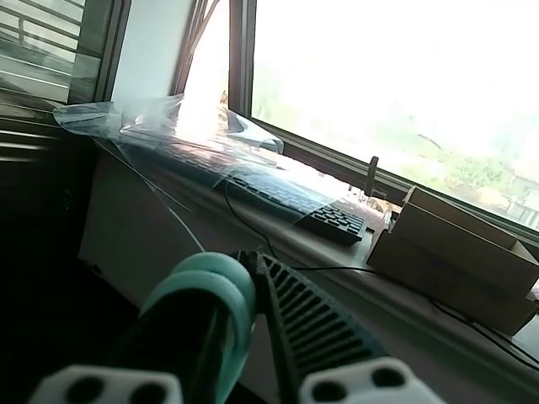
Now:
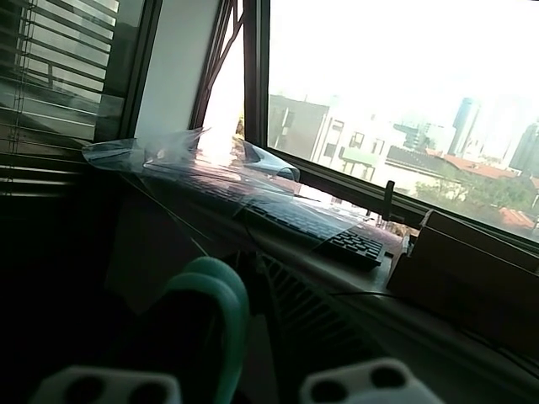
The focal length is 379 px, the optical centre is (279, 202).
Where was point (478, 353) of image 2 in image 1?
[453, 327]
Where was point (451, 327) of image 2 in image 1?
[428, 303]
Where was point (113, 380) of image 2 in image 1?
on the gripper
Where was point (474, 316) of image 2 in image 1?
[450, 292]
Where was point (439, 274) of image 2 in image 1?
[418, 251]
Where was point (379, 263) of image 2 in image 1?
[360, 239]
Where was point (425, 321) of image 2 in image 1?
[403, 296]
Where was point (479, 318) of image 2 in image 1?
[455, 294]
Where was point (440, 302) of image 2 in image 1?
[418, 278]
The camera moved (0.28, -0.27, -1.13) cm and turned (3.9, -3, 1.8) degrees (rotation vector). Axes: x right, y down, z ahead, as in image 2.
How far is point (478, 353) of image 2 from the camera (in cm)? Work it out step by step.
Same point in image 1: (453, 327)
Lens distortion: small
Without the rotation = (453, 327) rotated by (-3.9, 3, -1.8) degrees = (487, 354)
Disparity in x = 487 − 478 = 9 px, too small to triangulate
Estimated depth ≈ 42.9 cm
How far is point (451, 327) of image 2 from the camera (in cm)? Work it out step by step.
Same point in image 1: (428, 303)
Lens distortion: small
Without the rotation = (428, 303) rotated by (-3.9, 3, -1.8) degrees = (458, 329)
Disparity in x = 458 − 451 = 7 px, too small to triangulate
Estimated depth ≈ 46.2 cm
